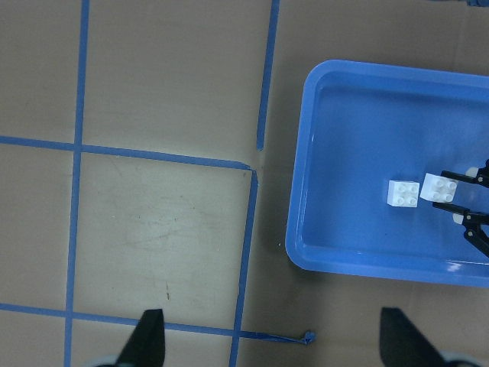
### What distance is the block at pixel (403, 191) from the robot's fingertips (inches)? A rough figure will do. Format: JSON
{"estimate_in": 14}

### Tell me the gap between the fingertips and the shallow blue plastic tray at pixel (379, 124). Give it in inches. A rough figure will do. Format: JSON
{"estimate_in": 15}

